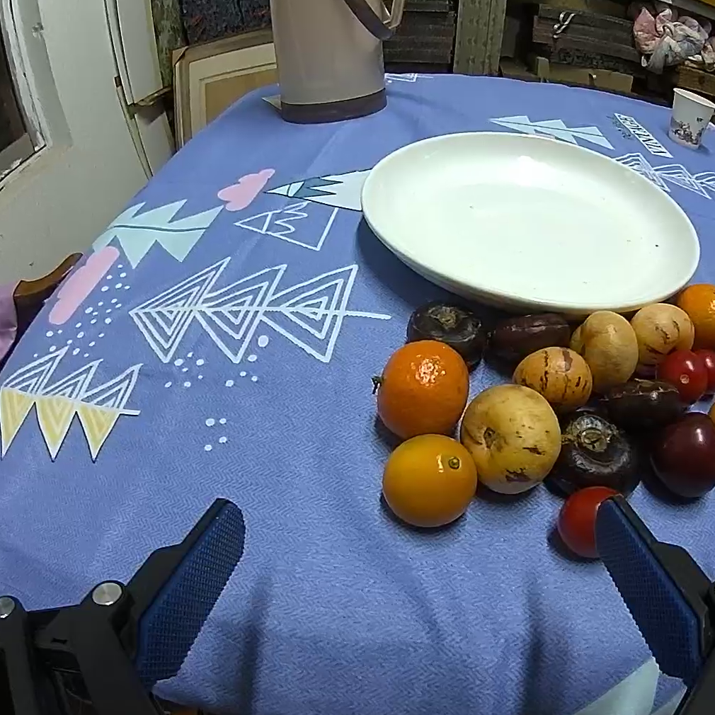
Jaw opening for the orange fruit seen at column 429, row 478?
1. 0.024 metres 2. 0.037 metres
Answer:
2. 0.037 metres
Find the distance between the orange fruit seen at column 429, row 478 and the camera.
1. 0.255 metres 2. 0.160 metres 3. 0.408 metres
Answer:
2. 0.160 metres
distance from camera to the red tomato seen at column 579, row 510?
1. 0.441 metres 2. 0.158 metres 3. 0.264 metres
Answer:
2. 0.158 metres
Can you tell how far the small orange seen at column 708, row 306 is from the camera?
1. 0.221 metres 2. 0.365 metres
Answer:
1. 0.221 metres
